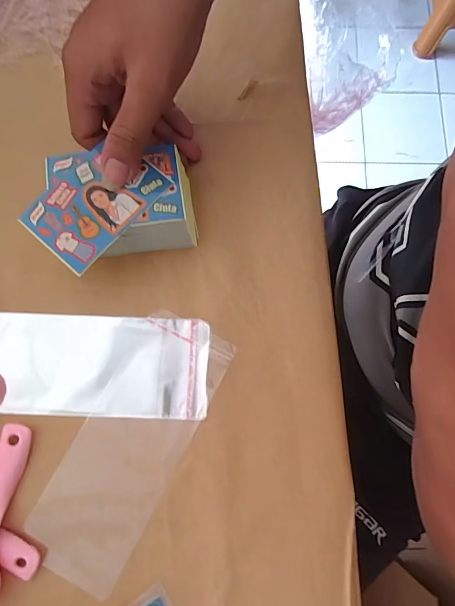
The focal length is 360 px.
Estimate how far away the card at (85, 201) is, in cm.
24.4
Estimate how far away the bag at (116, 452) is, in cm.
24.2
